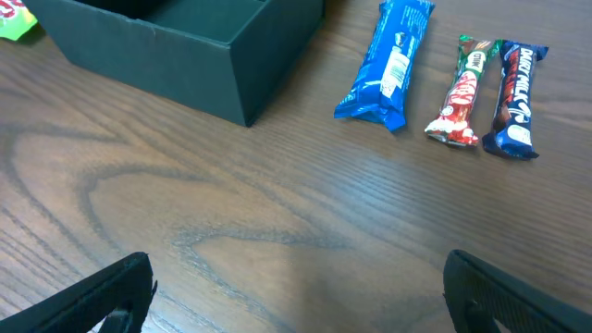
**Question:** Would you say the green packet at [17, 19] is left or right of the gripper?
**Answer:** Left

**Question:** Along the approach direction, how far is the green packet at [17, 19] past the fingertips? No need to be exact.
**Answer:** 0.28 m

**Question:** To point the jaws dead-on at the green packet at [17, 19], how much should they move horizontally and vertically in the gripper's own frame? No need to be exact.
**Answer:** Left 0.29 m, up 0.08 m

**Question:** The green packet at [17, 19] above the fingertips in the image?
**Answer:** Yes

